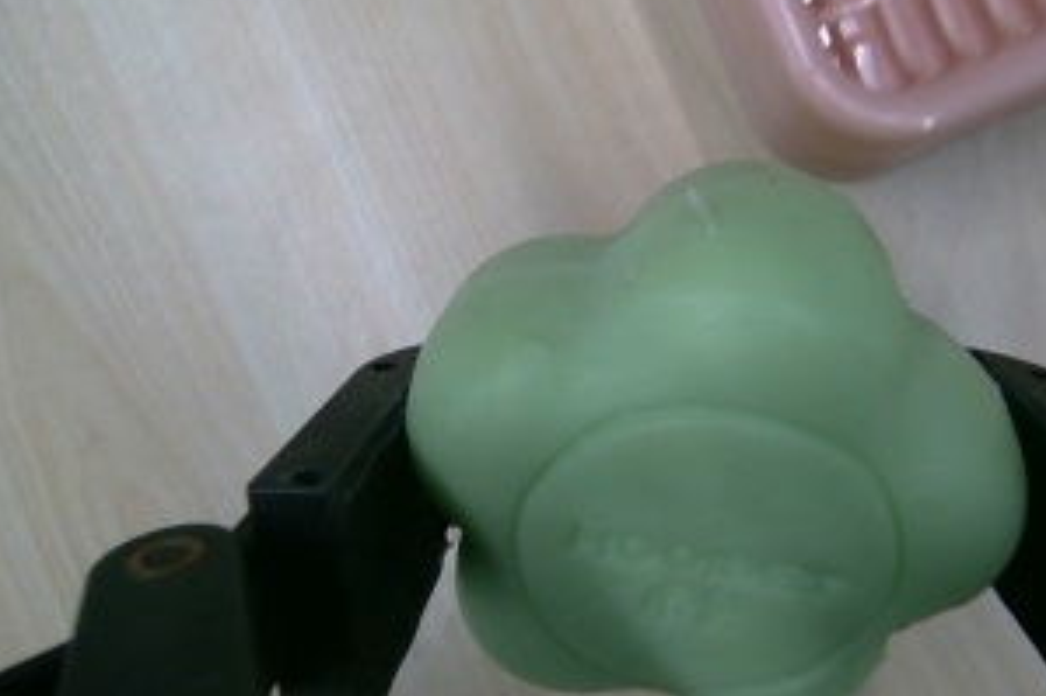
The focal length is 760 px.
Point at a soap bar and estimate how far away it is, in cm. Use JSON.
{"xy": [715, 445], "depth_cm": 6.4}
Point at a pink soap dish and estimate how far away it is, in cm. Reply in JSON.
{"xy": [900, 26], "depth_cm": 12.9}
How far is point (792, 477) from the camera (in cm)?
6.5
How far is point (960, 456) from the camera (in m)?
0.07
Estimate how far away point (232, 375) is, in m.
0.16
